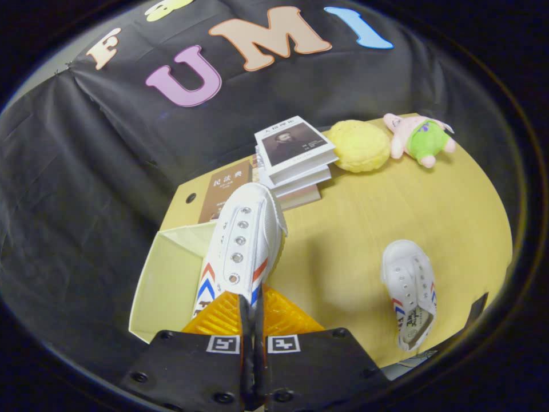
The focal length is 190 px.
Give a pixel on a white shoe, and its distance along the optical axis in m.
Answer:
[243, 240], 0.139 m

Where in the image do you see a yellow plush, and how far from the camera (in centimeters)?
(359,146), 39.0 centimeters

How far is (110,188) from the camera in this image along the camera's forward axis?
26.27 inches

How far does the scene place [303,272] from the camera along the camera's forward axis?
353 mm

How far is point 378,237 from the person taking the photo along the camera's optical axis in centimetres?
33.3

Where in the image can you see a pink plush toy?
[418, 139]

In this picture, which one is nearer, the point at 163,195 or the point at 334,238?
the point at 334,238

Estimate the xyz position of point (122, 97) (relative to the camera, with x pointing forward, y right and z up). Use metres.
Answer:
(0.529, -0.719, 0.643)

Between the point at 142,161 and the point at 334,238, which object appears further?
the point at 142,161

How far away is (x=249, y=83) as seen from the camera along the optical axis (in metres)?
0.579

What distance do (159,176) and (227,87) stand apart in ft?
2.171

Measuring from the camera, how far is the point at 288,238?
0.421 metres

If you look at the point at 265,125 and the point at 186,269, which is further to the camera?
the point at 265,125

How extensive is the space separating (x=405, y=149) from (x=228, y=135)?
0.709 m

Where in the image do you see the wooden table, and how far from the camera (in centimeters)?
(341, 240), 36.5 centimeters

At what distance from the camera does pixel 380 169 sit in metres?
0.437

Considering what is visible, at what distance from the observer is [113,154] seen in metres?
0.666

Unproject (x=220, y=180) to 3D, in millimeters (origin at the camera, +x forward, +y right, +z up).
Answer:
(630, -187, 103)

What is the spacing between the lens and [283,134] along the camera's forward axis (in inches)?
20.71

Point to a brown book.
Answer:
[225,197]

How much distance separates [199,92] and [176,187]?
0.633m

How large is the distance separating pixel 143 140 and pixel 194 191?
47.4 cm
